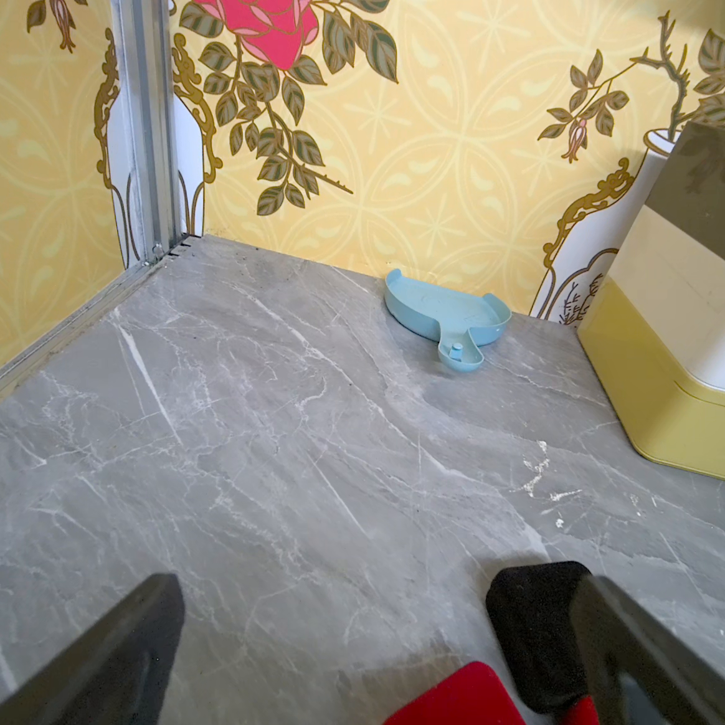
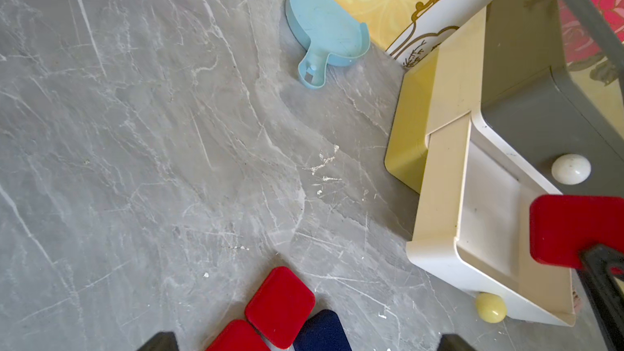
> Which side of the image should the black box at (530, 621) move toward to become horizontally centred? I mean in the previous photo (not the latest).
left
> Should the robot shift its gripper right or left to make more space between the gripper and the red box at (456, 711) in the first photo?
left
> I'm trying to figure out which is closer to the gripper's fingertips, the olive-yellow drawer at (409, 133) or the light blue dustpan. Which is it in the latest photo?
the olive-yellow drawer
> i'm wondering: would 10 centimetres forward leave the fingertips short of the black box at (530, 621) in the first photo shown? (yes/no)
no
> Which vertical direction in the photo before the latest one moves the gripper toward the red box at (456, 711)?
down
